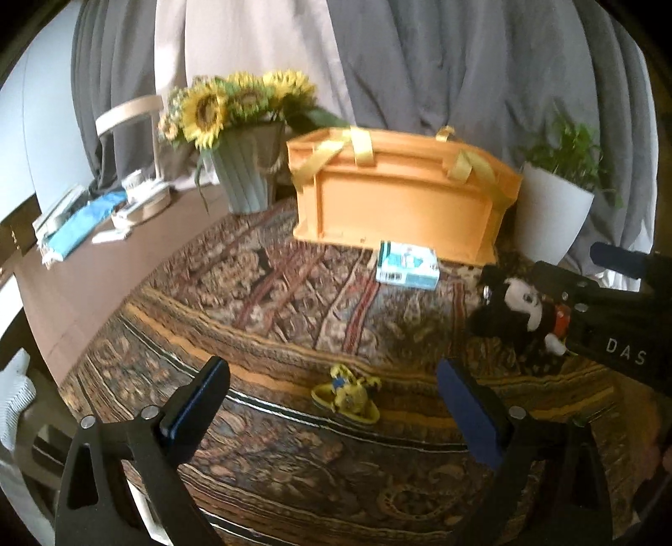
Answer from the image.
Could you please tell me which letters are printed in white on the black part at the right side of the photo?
DAS
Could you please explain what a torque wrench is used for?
It is used to tighten a bolt or nut to a specific torque.
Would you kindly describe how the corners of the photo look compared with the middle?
Some of the corners are dark, while the middle is more clearly lit.
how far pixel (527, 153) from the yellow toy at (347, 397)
41.4 cm.
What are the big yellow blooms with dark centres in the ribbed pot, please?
Sunflowers
